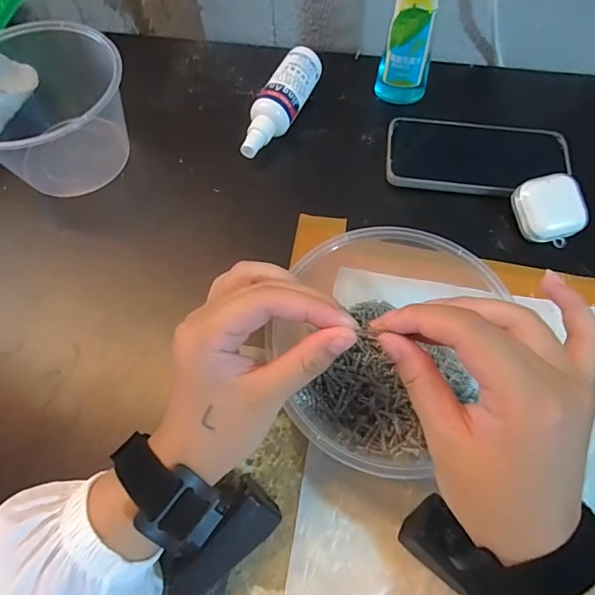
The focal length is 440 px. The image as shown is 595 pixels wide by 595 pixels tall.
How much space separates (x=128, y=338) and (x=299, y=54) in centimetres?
31.5

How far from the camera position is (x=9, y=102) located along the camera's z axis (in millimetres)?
418

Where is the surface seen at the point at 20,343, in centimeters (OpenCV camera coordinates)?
(-21.8, 3.6, 34.5)

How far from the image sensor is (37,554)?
0.716ft

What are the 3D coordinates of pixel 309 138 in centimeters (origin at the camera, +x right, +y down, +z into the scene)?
(1.1, -15.7, 43.4)

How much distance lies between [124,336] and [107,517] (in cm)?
15.0

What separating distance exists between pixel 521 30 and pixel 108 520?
1.790 feet

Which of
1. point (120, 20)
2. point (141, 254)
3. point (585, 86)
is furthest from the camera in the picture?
point (120, 20)

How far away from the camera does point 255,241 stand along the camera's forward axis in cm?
38.6

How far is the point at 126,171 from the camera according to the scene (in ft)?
1.394

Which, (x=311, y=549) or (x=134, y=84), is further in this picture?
(x=134, y=84)

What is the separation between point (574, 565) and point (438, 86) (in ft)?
1.405

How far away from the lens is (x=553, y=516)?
18.4cm

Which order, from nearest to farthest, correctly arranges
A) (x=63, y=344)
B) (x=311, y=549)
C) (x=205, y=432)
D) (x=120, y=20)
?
(x=205, y=432) < (x=311, y=549) < (x=63, y=344) < (x=120, y=20)

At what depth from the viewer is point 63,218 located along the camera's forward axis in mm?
408

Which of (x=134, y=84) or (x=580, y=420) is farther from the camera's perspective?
(x=134, y=84)

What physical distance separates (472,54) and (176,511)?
1.670ft

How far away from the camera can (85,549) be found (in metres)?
0.220

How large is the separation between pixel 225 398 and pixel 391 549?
0.511 feet

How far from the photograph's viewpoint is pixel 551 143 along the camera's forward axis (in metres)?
0.409

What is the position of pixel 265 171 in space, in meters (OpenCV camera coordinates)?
(-0.030, -0.119, 0.415)

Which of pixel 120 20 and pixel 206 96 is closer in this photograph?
pixel 206 96

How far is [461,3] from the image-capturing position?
0.429 m
